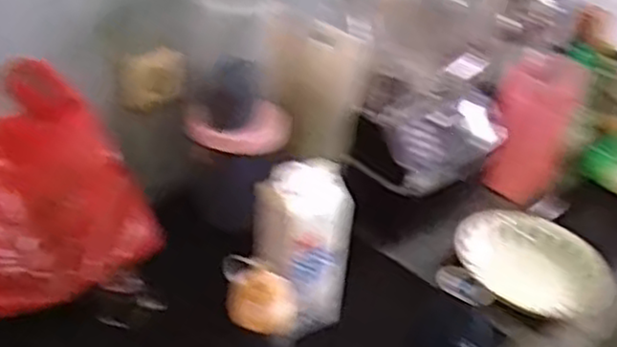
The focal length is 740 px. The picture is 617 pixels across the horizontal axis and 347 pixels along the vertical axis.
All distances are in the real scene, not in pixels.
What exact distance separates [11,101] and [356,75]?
47.4 centimetres

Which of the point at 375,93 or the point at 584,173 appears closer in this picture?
the point at 375,93

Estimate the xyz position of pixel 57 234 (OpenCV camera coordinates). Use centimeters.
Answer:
(-32.7, 8.0, 96.7)

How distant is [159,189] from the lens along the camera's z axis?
3.791ft

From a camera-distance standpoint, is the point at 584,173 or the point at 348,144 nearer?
the point at 348,144

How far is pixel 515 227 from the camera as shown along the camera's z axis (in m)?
1.17

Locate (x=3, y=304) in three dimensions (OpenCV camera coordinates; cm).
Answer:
(-38.8, 16.7, 94.2)

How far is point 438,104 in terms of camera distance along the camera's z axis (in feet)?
3.71

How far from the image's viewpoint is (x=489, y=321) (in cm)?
97.9

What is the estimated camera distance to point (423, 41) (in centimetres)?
108.2

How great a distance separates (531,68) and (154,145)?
2.061ft

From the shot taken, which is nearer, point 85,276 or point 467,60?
point 85,276

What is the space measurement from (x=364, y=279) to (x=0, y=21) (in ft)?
2.00

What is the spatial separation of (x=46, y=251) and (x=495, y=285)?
614 mm

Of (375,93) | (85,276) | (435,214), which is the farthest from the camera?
(435,214)

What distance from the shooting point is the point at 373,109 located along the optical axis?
3.587 ft

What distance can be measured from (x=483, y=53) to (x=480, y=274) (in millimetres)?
342

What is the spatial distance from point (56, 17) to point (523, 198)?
2.659 ft

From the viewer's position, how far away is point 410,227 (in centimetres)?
122.6

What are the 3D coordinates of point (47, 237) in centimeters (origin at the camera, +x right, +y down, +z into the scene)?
(-33.8, 8.3, 96.0)

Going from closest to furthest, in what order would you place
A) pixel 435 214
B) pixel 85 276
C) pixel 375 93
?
1. pixel 85 276
2. pixel 375 93
3. pixel 435 214

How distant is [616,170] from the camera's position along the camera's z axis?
1349 mm

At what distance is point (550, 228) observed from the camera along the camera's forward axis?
116.0 centimetres
